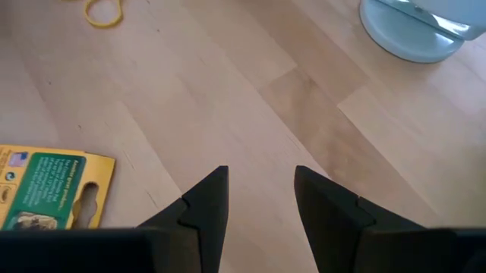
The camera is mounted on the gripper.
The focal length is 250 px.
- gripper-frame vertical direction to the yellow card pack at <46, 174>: down
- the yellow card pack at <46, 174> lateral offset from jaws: 0.134 metres to the left
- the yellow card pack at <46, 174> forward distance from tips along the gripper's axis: 0.040 metres
